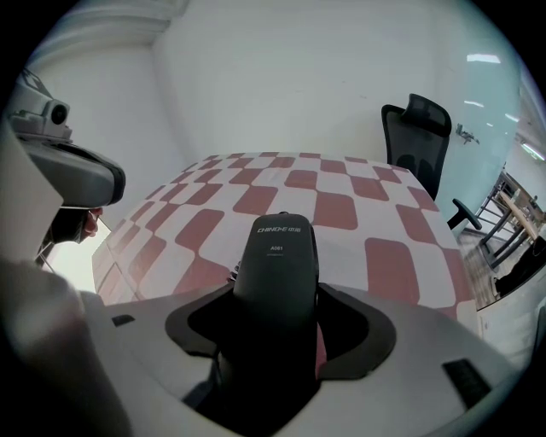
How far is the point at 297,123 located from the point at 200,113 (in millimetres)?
819

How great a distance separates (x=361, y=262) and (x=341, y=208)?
92 millimetres

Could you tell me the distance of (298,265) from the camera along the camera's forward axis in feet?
0.283

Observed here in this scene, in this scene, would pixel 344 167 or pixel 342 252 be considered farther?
pixel 344 167

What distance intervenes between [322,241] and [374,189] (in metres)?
0.178

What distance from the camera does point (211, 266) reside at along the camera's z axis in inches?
5.66

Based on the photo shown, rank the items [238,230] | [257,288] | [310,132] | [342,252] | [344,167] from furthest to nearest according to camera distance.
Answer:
[310,132] → [344,167] → [238,230] → [342,252] → [257,288]

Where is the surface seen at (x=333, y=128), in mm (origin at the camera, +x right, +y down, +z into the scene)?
(380, -587, 691)

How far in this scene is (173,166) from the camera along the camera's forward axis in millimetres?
1103

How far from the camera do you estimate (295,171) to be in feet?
0.959

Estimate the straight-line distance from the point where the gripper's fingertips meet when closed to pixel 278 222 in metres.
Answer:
0.052

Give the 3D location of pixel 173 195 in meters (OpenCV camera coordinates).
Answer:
(-0.274, -0.063, 0.296)

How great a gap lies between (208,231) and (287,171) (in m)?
0.218

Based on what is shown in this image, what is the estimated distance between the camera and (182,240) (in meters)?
0.179

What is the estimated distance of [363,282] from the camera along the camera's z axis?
0.360 ft

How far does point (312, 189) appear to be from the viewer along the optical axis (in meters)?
0.234

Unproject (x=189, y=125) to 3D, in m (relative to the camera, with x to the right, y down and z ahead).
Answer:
(-0.781, -0.861, 0.908)

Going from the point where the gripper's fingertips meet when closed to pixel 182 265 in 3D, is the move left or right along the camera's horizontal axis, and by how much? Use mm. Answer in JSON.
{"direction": "left", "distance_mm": 116}

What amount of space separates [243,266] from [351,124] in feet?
3.202

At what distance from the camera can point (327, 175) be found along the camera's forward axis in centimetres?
26.8

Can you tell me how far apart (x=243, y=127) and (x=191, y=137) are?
592 mm

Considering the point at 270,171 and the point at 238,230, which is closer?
the point at 238,230

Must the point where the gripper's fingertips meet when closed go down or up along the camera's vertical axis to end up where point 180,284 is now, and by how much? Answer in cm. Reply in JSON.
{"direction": "down", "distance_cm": 2.8}

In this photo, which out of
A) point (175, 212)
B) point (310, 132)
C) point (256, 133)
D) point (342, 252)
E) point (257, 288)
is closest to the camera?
point (257, 288)

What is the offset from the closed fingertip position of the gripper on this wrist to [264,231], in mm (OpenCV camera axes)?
(-1, -42, 1)

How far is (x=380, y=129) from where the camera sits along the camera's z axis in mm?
580

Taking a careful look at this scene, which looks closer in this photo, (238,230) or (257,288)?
(257,288)
